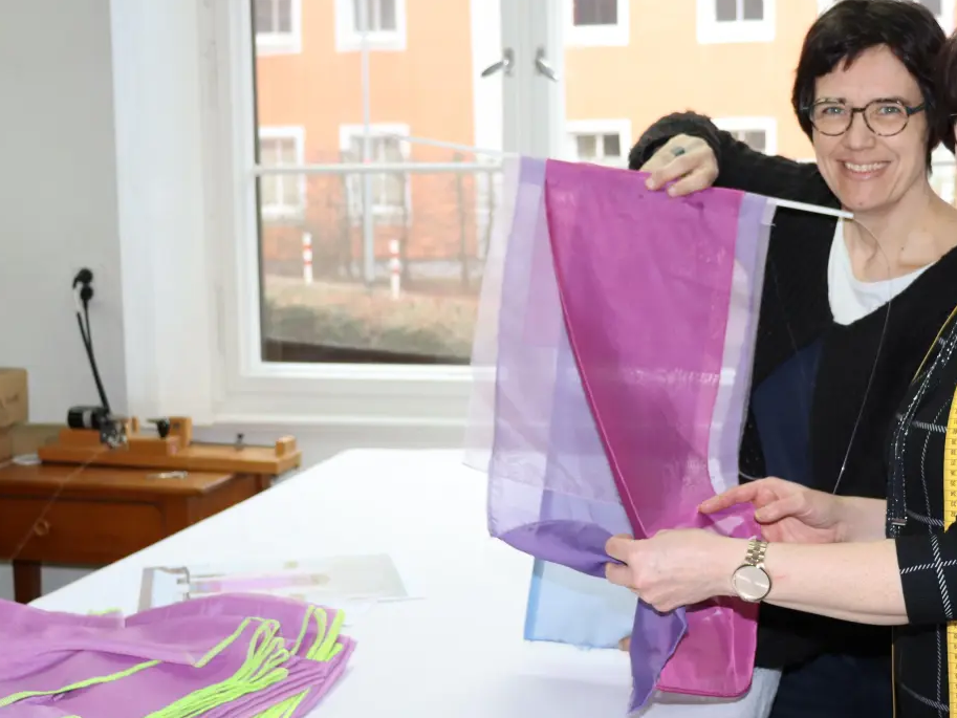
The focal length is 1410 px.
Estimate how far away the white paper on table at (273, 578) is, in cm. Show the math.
Edge pixels: (140, 591), (400, 577)
True span: about 37.4 cm
Apparent span = sqrt((400 - 140)^2 + (591 - 577)^2) = 260 px
Distance from the camera = focal length * true span / apparent span = 1410 * 37.4 / 260 = 202.8 cm
